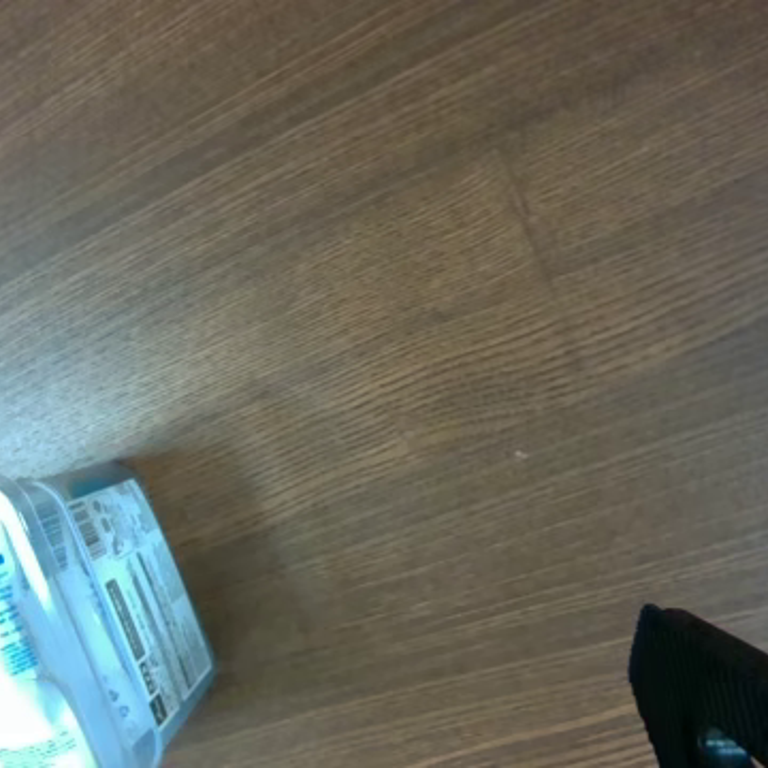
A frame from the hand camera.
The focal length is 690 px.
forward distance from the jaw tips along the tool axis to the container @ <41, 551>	11.8 centimetres
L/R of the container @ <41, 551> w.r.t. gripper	left
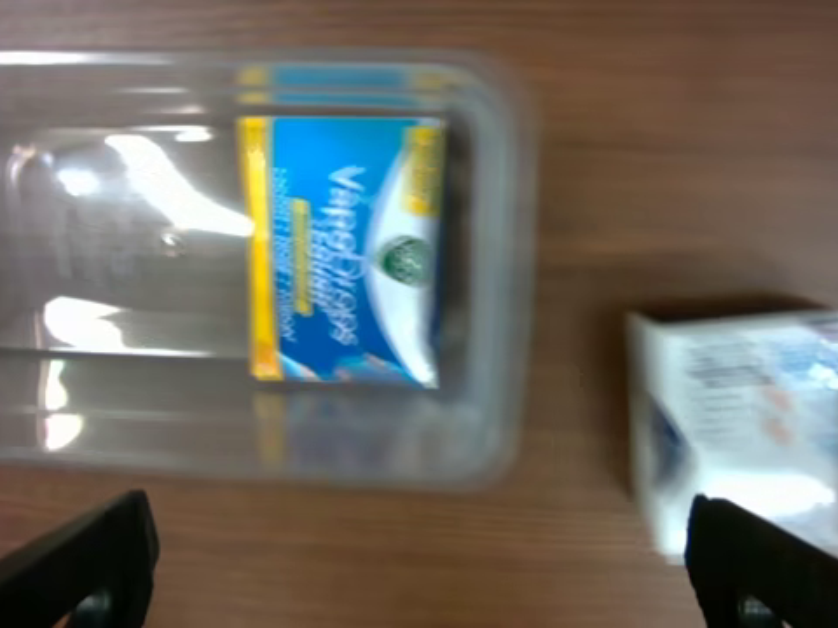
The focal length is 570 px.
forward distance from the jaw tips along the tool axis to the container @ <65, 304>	18.7 centimetres
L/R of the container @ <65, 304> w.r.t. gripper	left
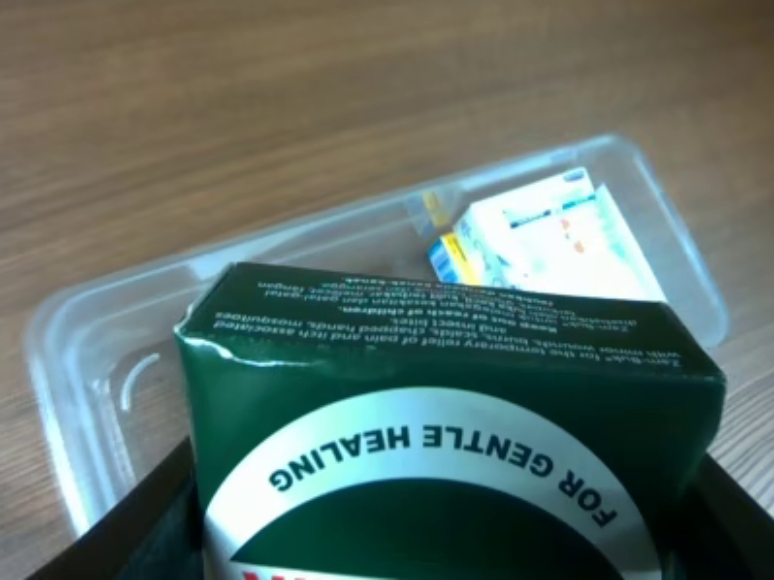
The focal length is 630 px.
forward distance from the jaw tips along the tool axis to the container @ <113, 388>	17.9 centimetres
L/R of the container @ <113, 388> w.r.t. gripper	left
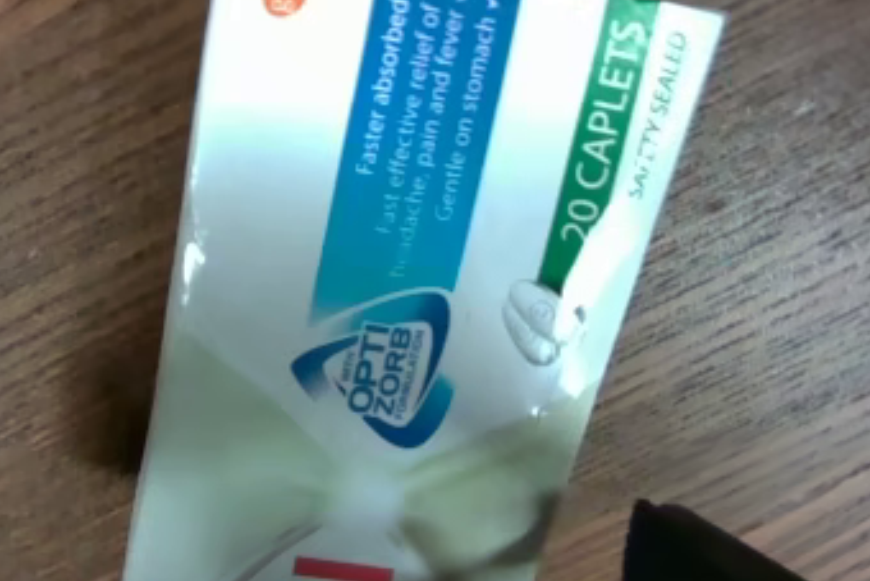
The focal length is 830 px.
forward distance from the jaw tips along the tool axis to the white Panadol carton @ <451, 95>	0.8 centimetres
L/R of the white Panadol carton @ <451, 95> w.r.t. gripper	right
